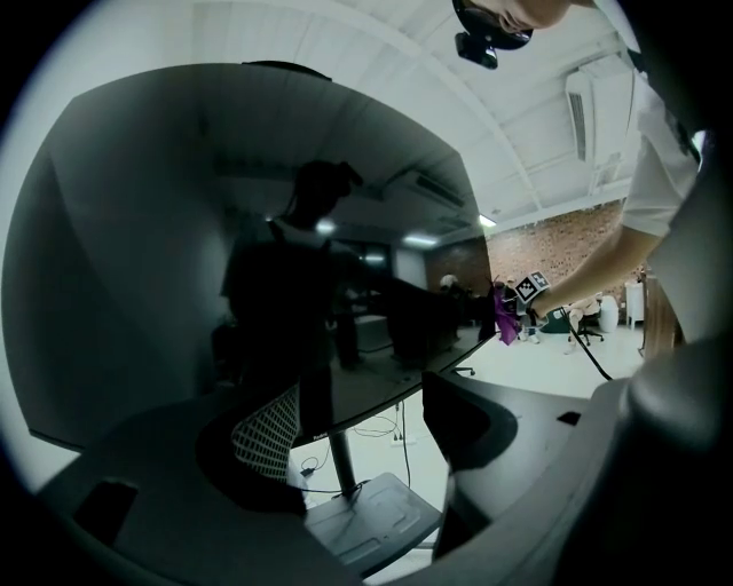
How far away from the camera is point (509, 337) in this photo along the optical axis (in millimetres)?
442

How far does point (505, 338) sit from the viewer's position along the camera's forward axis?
0.450 meters

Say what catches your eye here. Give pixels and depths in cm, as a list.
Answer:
- cloth (503, 315): 46.7 cm

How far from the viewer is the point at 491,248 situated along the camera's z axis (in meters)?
4.332
